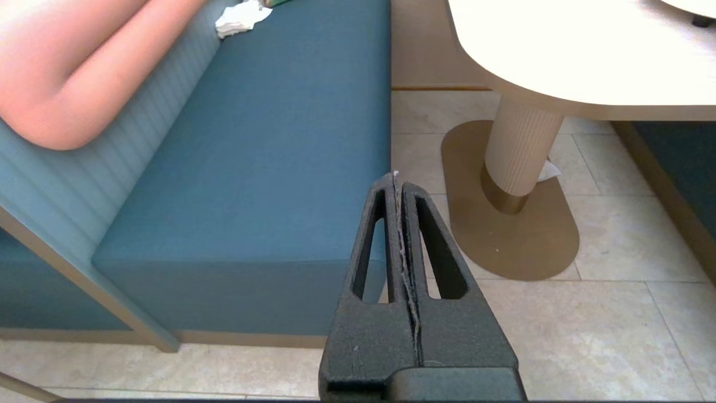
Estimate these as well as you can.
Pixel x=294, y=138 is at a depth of 79.2 cm.
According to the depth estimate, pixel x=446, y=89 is 174.5 cm from the camera.
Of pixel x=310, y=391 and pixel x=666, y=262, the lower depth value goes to pixel x=310, y=391.
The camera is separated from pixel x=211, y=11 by 110.4 cm.
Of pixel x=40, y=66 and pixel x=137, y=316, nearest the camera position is pixel x=40, y=66.
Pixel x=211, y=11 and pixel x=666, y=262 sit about 152.6 cm from each other.
